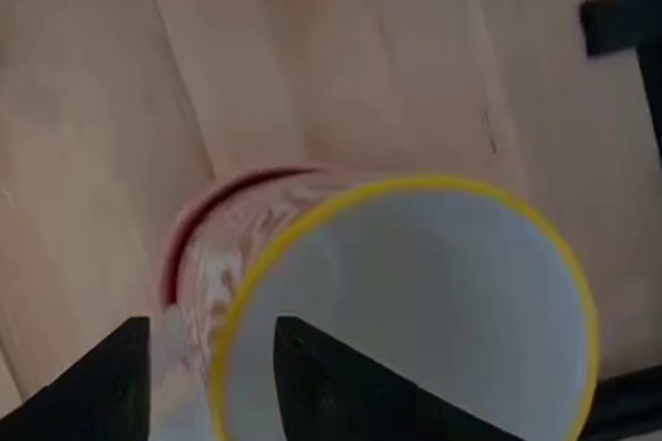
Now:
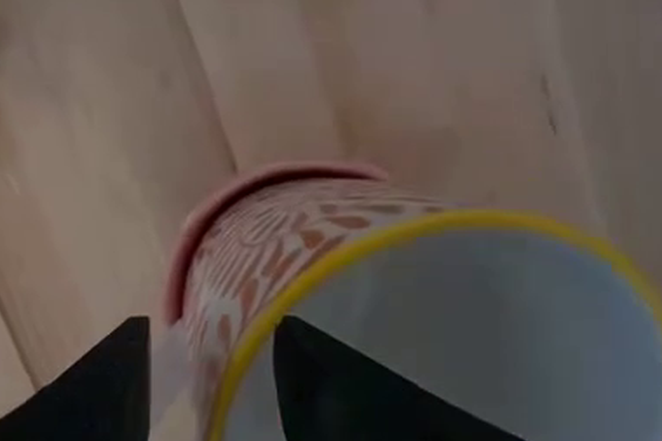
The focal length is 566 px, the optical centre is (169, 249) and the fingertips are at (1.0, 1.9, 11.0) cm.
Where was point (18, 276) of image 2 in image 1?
[9, 285]
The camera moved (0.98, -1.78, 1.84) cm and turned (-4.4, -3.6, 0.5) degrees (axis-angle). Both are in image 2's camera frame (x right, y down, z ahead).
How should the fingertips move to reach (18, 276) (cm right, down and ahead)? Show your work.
In image 1: (9, 285)
Lens distortion: small
Corrected for the turn = (9, 285) rotated by (4.4, 3.6, -0.5) degrees = (47, 242)
Shift in y = 242 - 276 = -34 px
Pixels from centre = 242 - 249 = -7 px
Depth = (focal length * move down - pixels from centre * move ahead) / shift = (566 * (-1.78) - (-7) * 1.84) / (-34) = (-1007.48 - (-12.88)) / (-34) = -994.6 / (-34) = 29.3 cm
Right of the camera = (x - centre x) * depth / focal length = (18 - 169) * 29.3 / 566 = -7.8 cm
Down from the camera = (y - centre y) * depth / focal length = (276 - 249) * 29.3 / 566 = 1.4 cm
From the fingertips = (right, down, depth) - fingertips = (-7.8, 1.4, 29.3) - (1.0, 1.9, 11.0) = (-8.8, -0.5, 18.3) cm
Between the fingers? no
